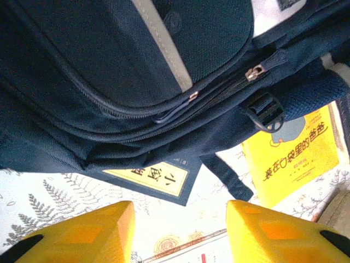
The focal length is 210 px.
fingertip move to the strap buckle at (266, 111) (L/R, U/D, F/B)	7.9 cm right; 0.5 cm up; 11.1 cm forward.
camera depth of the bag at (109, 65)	13.0 cm.
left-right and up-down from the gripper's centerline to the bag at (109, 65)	4.3 cm left; 5.1 cm up.
